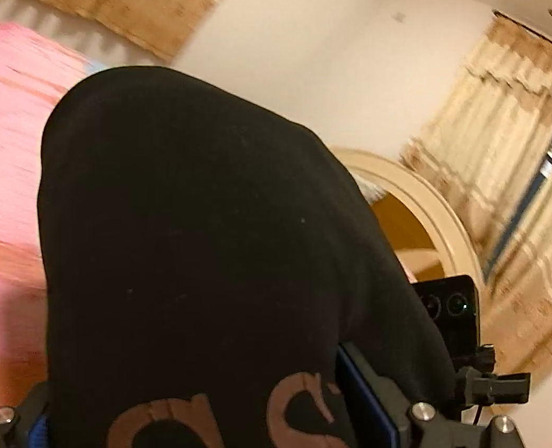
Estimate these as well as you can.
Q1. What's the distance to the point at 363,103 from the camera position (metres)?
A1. 2.2

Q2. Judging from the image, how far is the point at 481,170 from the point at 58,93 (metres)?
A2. 1.8

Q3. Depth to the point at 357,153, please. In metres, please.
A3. 1.9

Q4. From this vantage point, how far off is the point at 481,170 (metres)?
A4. 1.4

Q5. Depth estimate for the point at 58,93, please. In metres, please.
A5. 0.5

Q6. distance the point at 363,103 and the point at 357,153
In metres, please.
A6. 0.5

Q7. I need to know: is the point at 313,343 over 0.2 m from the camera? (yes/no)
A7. no

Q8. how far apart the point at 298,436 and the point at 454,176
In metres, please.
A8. 1.8

